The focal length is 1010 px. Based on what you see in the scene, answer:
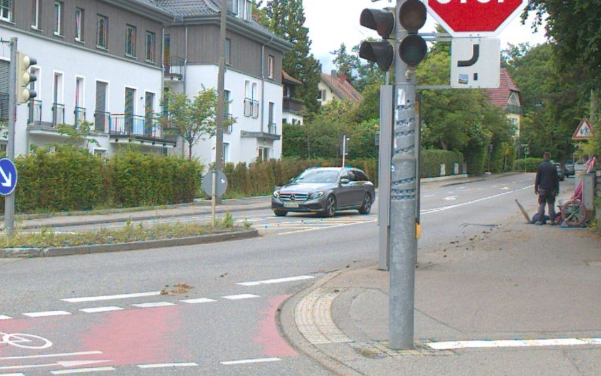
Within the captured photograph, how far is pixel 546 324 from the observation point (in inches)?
407

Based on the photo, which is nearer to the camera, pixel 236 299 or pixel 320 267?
pixel 236 299

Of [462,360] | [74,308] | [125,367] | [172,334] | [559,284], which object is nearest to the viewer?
[125,367]

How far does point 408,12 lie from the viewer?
28.7 feet

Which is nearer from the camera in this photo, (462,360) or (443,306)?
(462,360)

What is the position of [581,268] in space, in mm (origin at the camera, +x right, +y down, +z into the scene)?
(4089, 1119, 15117)

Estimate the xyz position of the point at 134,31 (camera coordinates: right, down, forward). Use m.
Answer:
(-8.42, -7.55, 50.88)

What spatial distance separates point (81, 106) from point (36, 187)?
14.7 meters

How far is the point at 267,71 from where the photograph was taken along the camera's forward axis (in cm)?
6758

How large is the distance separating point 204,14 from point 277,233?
37.0 metres

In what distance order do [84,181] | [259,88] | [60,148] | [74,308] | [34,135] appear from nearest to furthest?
1. [74,308]
2. [84,181]
3. [60,148]
4. [34,135]
5. [259,88]

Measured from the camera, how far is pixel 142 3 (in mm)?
49659

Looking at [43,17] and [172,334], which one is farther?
[43,17]

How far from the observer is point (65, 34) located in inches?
1747

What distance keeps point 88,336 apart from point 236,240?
11787 millimetres

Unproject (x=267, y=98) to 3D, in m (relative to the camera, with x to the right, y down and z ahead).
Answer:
(-2.19, -5.68, 67.14)

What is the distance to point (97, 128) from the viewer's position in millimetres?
47043

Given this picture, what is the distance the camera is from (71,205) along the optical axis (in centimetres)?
3330

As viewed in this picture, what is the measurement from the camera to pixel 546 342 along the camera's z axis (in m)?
9.35

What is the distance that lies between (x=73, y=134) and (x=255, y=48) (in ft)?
92.4

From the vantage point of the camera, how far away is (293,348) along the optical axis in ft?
30.0

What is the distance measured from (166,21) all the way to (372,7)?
45656 mm

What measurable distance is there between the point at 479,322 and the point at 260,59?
56363 mm
